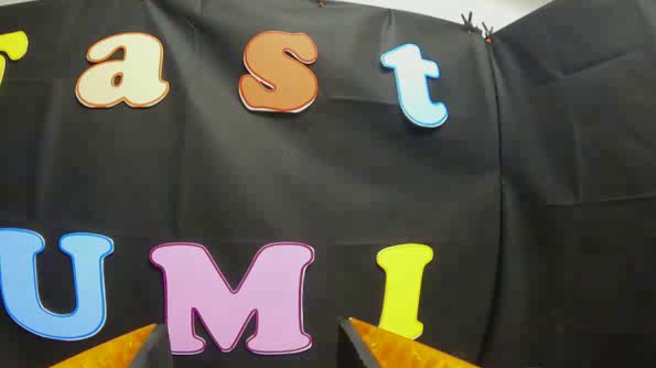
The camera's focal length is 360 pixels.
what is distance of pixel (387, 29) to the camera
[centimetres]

99.9 cm.

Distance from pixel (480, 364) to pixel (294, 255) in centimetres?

68.7 cm.

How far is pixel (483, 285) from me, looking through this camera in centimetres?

90.9 cm.

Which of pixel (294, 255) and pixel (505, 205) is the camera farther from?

Pixel (505, 205).

